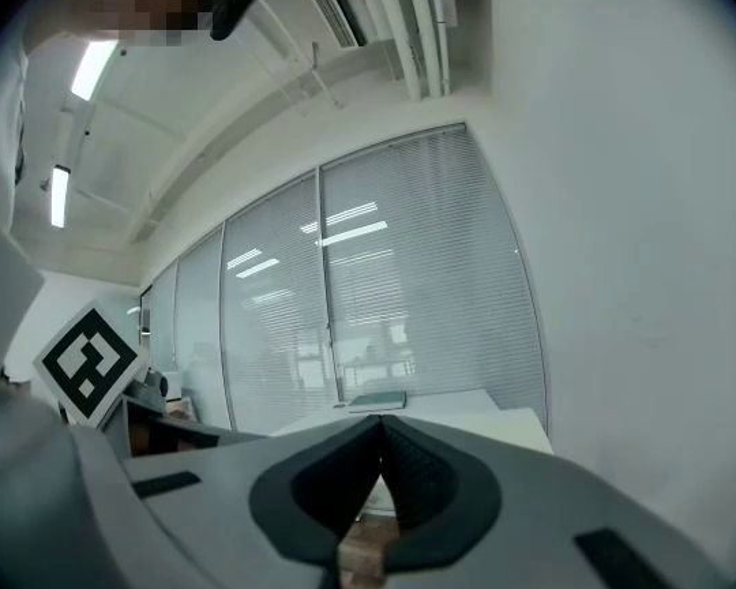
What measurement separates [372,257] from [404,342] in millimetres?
506

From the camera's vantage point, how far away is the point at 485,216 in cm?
96.2

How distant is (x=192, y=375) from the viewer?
1752 millimetres

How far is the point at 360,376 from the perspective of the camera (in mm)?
1073

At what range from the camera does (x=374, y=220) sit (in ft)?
3.939

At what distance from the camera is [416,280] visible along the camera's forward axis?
1047 mm

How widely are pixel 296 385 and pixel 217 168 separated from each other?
288.5 centimetres

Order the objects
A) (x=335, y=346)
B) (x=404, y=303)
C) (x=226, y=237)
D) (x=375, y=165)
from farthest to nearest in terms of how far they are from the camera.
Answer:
1. (x=226, y=237)
2. (x=375, y=165)
3. (x=335, y=346)
4. (x=404, y=303)

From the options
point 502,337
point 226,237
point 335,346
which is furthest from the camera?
point 226,237

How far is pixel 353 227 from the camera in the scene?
124.5 centimetres

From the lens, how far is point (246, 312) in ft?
4.894

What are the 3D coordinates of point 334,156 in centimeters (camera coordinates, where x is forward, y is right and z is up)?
(138.5, -25.5, 102.7)

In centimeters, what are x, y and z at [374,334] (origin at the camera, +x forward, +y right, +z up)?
(108.5, 3.2, -21.5)

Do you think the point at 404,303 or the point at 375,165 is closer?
the point at 404,303

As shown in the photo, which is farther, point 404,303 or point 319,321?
point 319,321

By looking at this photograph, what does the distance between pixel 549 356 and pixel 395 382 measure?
0.761m

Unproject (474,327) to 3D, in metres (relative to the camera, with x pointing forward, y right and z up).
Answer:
(0.899, 0.508, -0.155)

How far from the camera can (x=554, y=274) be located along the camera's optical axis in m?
0.758

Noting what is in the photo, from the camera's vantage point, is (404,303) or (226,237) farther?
(226,237)

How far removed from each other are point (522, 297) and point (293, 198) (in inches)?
65.02

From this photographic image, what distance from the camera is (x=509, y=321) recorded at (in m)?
0.842

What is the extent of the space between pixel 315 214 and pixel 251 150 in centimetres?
150.3

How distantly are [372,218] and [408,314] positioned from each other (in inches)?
23.91
